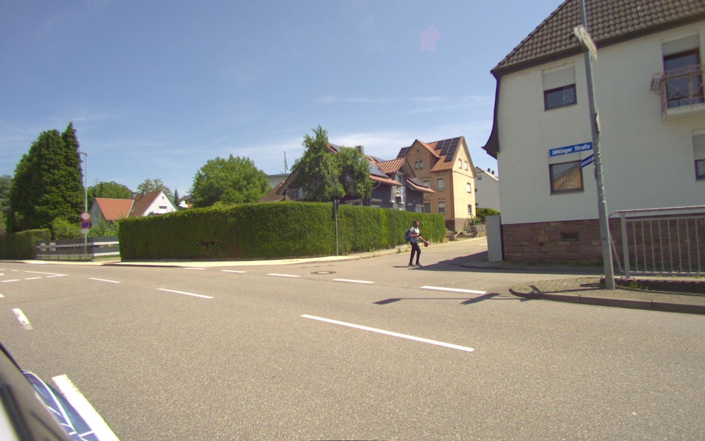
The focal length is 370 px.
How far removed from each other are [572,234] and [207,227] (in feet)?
53.4

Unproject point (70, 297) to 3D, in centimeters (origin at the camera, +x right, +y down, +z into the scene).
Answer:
(-684, 188, 905)

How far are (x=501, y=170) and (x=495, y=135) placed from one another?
4.13ft

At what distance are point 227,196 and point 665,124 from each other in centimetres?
6146

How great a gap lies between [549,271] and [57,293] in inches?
556

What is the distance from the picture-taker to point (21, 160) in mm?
45673

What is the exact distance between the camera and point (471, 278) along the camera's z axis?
9.91 m

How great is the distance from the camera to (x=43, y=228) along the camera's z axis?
1530 inches

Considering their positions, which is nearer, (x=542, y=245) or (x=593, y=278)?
(x=593, y=278)

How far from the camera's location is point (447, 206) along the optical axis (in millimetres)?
49029

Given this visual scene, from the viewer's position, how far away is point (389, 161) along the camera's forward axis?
34.5 m

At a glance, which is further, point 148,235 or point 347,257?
point 148,235

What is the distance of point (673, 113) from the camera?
10.1m

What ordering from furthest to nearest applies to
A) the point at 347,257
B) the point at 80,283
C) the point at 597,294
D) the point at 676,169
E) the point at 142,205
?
the point at 142,205 > the point at 347,257 > the point at 80,283 > the point at 676,169 > the point at 597,294

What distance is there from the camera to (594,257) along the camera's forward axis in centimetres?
1175

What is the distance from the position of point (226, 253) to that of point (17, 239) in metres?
34.1

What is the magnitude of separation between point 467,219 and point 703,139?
136 feet

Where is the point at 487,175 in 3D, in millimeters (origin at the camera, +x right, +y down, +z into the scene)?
(26922, -8202, 70269)

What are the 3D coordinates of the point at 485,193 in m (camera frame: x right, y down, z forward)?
(26.53, -4.76, 70.29)

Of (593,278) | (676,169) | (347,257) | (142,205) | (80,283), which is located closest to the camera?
(593,278)

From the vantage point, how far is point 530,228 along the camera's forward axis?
12839mm

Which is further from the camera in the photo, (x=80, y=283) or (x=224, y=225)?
(x=224, y=225)

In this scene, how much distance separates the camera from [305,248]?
770 inches
